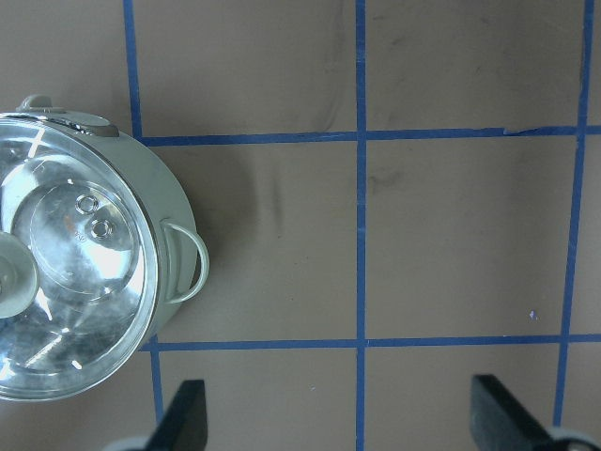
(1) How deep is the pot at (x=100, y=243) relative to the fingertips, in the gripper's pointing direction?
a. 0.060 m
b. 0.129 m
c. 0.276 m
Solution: c
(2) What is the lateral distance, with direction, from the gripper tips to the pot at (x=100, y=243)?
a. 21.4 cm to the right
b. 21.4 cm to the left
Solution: b
